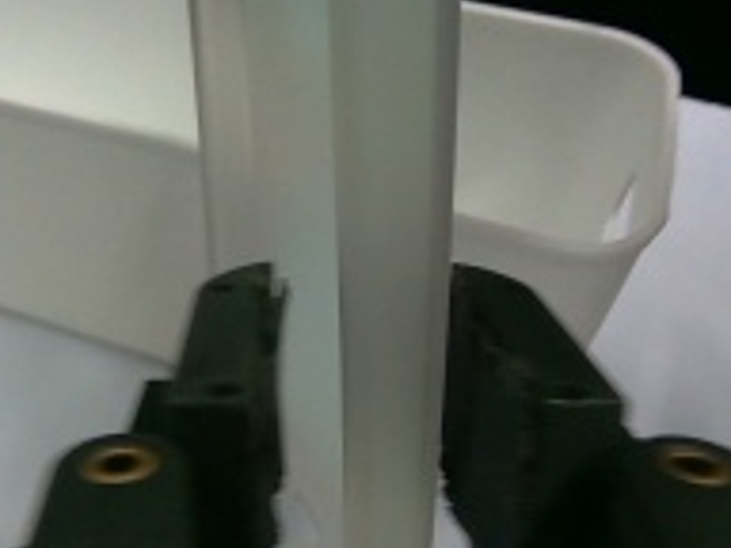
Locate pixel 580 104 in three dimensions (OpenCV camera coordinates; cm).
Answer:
(6.3, -5.0, 25.5)

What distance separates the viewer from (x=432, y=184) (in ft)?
0.23

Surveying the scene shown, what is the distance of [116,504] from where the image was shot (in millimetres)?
65

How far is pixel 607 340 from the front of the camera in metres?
0.29

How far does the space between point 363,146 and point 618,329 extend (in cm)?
24.6

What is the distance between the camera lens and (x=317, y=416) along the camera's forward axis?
84 mm

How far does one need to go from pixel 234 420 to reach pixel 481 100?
204mm

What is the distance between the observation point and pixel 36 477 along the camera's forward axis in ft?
0.74

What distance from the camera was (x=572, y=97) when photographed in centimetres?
25.5

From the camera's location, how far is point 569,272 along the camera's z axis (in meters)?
0.18

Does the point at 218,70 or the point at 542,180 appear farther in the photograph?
the point at 542,180

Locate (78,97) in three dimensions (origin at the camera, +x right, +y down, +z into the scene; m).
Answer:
(-0.107, -0.066, 0.299)

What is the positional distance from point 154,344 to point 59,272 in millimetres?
36

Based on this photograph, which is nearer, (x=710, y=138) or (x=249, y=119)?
(x=249, y=119)

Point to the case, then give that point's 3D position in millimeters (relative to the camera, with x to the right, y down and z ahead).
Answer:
[348,234], at (-2, -3, 70)

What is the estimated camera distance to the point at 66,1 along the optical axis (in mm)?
278

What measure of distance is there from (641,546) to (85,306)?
0.21 metres

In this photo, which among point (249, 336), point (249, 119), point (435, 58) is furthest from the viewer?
point (249, 119)
